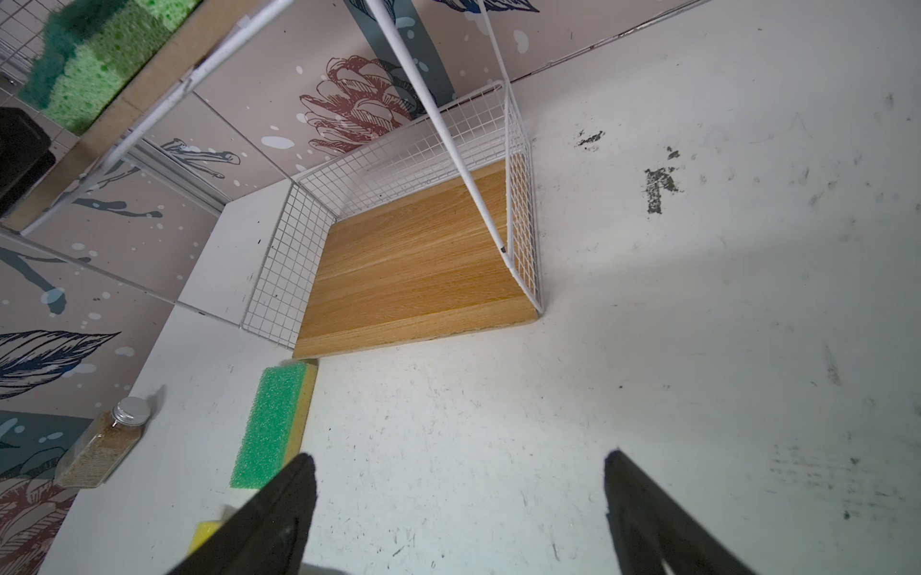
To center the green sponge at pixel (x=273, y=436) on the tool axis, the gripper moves 0.189 meters left and 0.195 meters down.
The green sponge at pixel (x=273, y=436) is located 0.322 meters from the end effector's fingertips.
